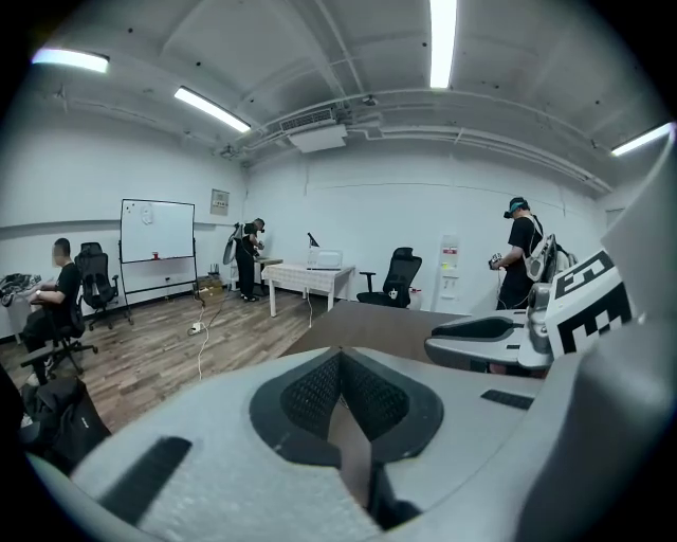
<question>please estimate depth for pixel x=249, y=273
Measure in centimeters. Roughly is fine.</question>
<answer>Its depth is about 265 cm.</answer>
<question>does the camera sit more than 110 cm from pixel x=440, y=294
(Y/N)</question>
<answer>Y.</answer>
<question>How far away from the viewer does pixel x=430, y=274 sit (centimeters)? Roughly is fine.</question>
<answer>About 235 cm from the camera.</answer>
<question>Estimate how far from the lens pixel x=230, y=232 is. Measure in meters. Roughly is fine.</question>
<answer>Roughly 3.27 m from the viewpoint.</answer>
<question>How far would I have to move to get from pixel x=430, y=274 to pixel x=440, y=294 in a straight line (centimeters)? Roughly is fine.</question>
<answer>About 39 cm, straight-line.</answer>
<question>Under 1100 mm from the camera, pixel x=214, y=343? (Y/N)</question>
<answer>N.</answer>
